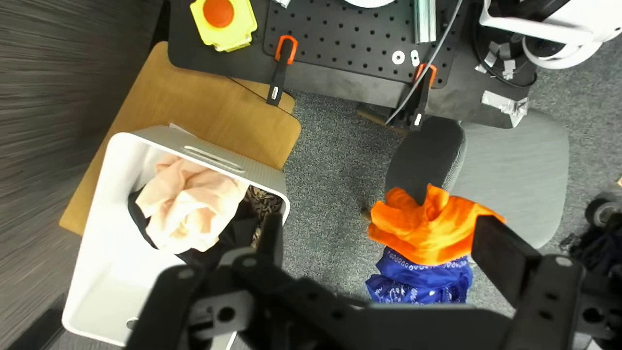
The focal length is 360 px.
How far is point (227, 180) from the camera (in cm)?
56.1
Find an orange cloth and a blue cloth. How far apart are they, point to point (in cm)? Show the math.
Orange cloth: at (426, 231), depth: about 61.2 cm
Blue cloth: at (409, 283), depth: about 67.4 cm
Gap across the image: about 10.8 cm
Depth gap = 67.4 - 61.2 = 6.2 cm
Total distance = sqrt(gap across the image^2 + depth gap^2) = sqrt(10.8^2 + 6.2^2) = 12.5 cm
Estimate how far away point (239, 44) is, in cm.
55.3
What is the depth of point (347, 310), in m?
0.09
